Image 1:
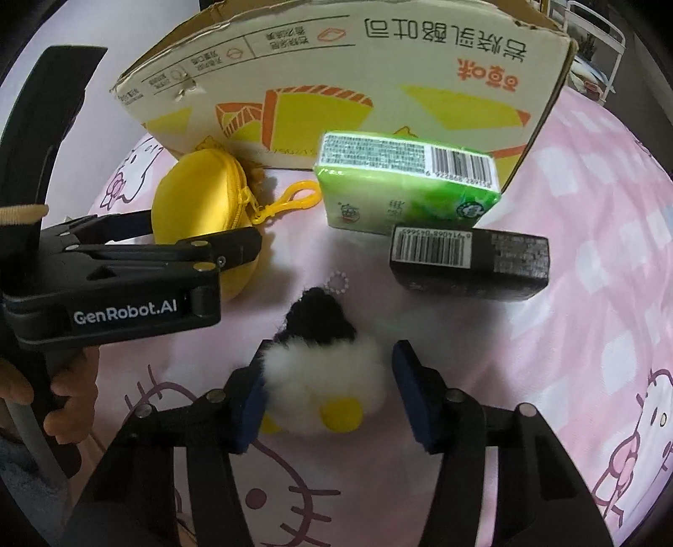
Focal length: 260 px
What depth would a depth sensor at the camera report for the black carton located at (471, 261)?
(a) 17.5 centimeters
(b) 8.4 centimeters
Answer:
(b)
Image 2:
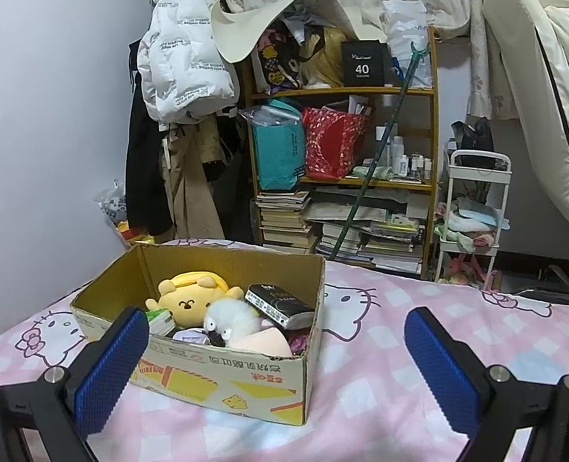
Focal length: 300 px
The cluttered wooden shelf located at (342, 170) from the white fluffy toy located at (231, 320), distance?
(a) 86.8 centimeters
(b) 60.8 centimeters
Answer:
(a)
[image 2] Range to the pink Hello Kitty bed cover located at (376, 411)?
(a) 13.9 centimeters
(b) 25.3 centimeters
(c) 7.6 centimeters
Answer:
(b)
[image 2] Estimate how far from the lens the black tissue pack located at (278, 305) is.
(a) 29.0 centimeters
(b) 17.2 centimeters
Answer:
(a)
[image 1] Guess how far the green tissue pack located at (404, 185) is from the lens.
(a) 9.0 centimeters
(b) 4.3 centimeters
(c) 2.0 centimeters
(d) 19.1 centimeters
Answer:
(a)
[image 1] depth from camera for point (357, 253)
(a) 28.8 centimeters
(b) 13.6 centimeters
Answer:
(b)
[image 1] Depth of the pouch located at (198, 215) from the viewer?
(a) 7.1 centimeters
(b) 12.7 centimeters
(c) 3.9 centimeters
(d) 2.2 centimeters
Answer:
(b)
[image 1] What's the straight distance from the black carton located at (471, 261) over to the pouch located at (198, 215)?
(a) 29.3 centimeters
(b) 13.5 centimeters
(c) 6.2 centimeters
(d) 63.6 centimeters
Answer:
(b)
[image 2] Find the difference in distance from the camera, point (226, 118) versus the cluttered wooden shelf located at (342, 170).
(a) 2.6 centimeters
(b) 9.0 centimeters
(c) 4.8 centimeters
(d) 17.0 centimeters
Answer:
(d)
